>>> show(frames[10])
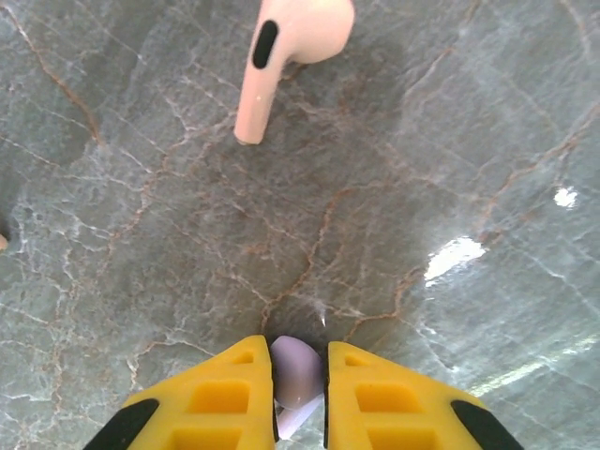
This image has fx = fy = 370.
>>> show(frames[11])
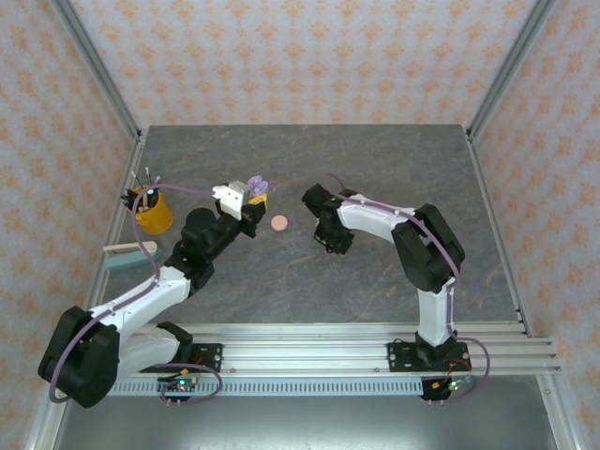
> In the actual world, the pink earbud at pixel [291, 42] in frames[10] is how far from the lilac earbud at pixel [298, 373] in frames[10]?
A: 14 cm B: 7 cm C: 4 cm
B: 7 cm
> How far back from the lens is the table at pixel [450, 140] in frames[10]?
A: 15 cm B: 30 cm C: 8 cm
C: 8 cm
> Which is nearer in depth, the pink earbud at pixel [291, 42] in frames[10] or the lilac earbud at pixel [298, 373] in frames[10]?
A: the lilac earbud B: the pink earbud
B: the pink earbud
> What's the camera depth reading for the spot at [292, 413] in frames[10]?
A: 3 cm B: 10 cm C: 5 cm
B: 10 cm
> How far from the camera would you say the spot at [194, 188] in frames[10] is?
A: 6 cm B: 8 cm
B: 8 cm
